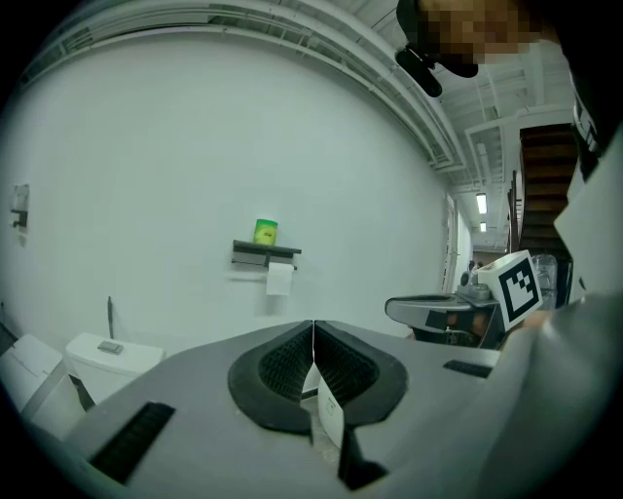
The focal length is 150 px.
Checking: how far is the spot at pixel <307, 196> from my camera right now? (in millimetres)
roughly 755 mm
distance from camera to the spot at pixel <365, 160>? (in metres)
roughly 0.958 m
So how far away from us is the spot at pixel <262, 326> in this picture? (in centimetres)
roughly 67.2 cm
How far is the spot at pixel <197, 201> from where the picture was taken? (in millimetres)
roughly 514 mm
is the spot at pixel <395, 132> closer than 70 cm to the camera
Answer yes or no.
no
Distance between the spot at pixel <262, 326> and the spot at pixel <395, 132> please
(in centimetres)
roughly 207.3 cm
